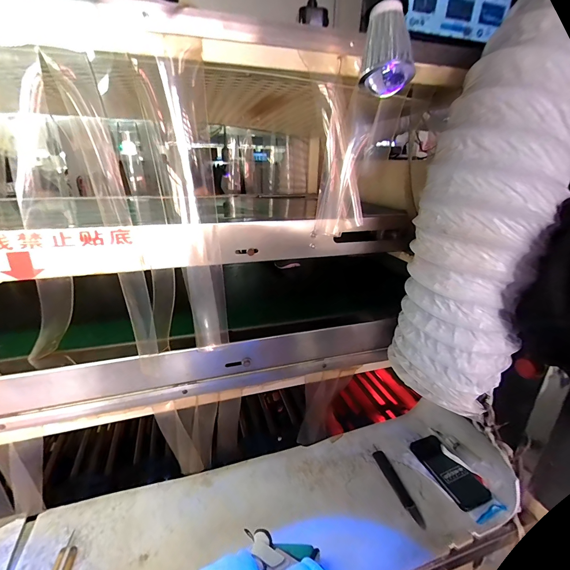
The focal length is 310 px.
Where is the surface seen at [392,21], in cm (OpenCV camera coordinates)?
(8.8, -21.5, 25.0)

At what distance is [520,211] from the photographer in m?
0.423

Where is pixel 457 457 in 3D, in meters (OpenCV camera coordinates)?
(0.401, 0.402, 0.714)

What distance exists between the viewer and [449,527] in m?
0.606

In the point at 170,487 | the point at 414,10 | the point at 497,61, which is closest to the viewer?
the point at 497,61

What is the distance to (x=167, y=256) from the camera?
609 mm

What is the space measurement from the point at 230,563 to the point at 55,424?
40.1 centimetres

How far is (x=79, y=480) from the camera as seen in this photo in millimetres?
726

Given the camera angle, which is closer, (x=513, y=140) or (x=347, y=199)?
(x=513, y=140)

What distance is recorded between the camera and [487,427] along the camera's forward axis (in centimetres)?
62.4

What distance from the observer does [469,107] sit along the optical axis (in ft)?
1.436

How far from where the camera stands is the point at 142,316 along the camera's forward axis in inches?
21.76

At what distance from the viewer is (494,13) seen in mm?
540

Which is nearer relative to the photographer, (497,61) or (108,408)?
(497,61)

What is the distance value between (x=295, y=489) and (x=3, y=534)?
1.874ft

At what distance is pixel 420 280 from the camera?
1.782ft

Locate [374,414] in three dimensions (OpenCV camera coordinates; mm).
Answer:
(284, 408, 970)

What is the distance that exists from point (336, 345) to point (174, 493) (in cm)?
48.7

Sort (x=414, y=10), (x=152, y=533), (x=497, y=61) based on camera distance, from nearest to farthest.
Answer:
(x=497, y=61) < (x=414, y=10) < (x=152, y=533)

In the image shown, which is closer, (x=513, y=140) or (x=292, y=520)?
(x=513, y=140)

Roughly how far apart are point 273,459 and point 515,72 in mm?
835

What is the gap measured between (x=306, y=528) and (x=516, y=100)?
76.1 centimetres

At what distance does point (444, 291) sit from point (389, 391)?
2.136 feet
